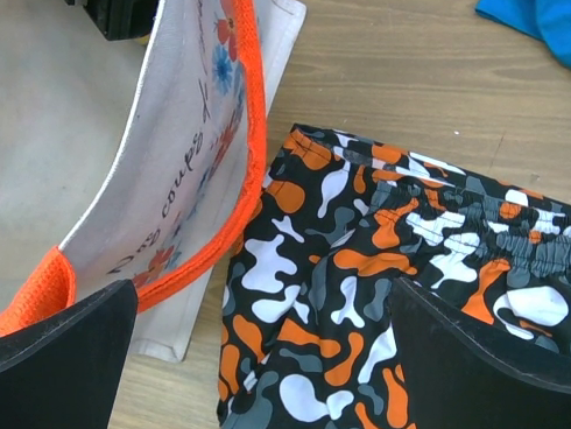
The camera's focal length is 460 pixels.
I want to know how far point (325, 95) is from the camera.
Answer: 406mm
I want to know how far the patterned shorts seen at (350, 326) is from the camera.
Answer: 337mm
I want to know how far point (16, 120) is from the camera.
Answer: 336mm
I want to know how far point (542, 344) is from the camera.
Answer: 310mm
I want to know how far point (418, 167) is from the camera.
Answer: 369mm
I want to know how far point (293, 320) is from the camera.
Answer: 354mm
